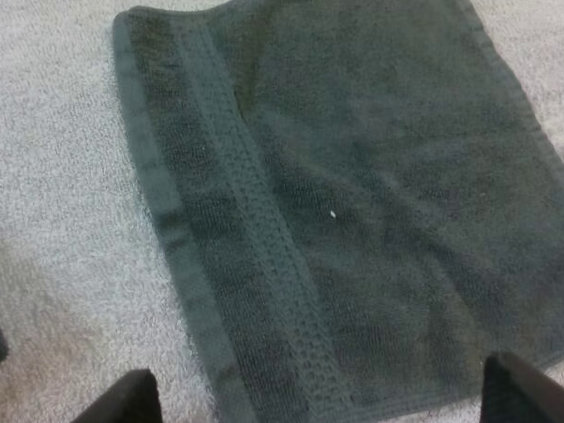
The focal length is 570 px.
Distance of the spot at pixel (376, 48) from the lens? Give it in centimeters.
41.7 cm.

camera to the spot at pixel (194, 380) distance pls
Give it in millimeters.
296 mm.

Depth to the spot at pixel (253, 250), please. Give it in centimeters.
33.1 cm.

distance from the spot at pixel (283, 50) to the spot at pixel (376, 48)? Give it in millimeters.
72 mm.

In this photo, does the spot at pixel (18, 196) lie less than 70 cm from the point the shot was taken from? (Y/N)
Y.

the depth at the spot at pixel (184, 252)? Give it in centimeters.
31.9 cm.

